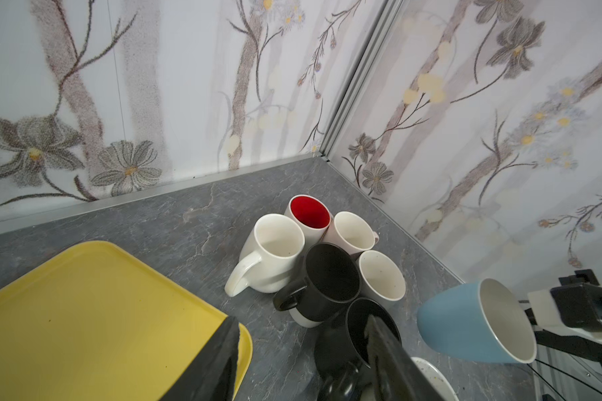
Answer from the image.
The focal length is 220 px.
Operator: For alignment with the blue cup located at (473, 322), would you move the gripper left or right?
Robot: Right.
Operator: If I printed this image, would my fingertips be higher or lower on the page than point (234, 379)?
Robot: Higher.
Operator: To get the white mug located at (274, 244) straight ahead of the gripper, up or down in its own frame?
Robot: Down.
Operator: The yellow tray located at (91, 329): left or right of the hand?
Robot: Left.
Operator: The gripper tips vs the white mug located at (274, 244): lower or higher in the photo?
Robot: Lower.
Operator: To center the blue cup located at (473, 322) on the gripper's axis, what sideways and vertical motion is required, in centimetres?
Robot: Right by 18.8 cm, down by 13.9 cm.
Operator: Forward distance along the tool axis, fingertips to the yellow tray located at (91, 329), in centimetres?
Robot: 10.3 cm.
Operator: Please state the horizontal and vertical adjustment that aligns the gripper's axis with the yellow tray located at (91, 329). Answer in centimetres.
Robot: Left by 23.7 cm, down by 14.6 cm.
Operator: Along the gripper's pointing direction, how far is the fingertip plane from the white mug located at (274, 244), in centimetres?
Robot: 24.1 cm.
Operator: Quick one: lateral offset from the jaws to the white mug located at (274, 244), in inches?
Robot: Left by 1.9 in.
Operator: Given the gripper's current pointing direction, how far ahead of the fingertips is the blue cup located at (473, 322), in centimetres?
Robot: 10.1 cm.
